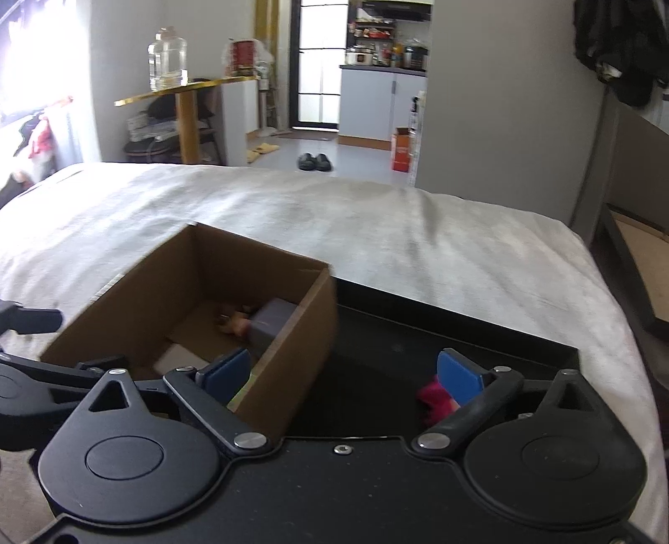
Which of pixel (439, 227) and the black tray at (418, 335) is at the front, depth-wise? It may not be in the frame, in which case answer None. The black tray at (418, 335).
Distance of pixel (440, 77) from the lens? 44.4 inches.
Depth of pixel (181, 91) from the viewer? 27.9 inches.
